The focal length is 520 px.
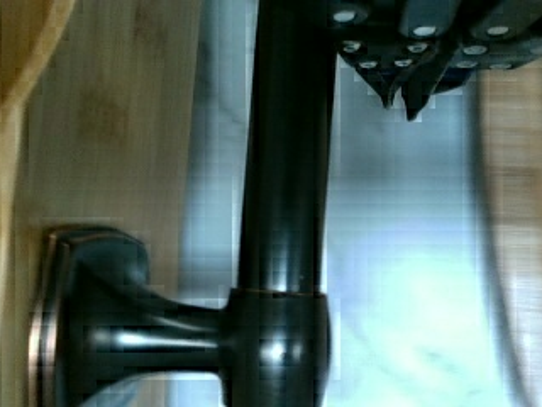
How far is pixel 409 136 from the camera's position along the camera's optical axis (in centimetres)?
22.2

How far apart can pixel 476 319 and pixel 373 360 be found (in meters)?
0.04

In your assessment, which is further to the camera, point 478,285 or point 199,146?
point 199,146

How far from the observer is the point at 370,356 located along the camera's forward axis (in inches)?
8.58

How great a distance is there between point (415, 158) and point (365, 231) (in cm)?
3.8

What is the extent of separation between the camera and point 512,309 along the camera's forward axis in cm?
20.5

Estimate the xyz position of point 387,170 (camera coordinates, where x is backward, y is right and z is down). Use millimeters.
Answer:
(-223, 50, -14)

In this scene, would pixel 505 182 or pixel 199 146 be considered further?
pixel 199 146

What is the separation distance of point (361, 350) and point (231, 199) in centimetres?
8.6

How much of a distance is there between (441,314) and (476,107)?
87 millimetres

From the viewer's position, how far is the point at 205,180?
0.24 metres

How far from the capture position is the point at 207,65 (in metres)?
0.24

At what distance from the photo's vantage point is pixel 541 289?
203 mm

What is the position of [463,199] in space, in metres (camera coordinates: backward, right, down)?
(-0.214, 0.080, -0.002)

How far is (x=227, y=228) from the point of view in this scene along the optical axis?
0.23 m

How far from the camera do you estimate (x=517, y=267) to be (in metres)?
0.21

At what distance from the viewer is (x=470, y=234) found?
0.21m

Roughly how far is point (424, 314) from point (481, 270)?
0.097 feet

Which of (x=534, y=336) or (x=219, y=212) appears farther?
(x=219, y=212)

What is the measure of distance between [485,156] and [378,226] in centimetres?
5.3

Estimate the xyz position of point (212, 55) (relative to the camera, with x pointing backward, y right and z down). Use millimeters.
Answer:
(-242, -27, -68)
